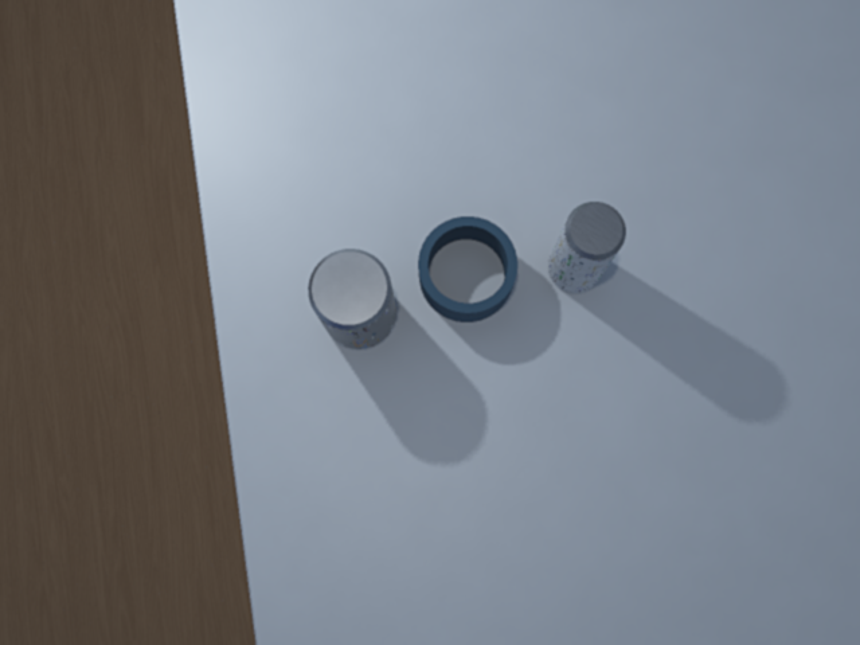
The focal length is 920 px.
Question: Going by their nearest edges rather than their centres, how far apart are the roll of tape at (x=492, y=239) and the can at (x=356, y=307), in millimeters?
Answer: 28

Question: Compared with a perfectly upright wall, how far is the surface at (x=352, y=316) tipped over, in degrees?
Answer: 89

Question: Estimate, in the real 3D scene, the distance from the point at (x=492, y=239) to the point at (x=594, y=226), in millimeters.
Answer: 133

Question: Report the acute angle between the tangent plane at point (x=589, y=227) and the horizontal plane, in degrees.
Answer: 0

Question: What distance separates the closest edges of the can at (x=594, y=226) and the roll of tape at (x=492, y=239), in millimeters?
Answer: 34

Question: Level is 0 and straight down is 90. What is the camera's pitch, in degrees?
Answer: 79

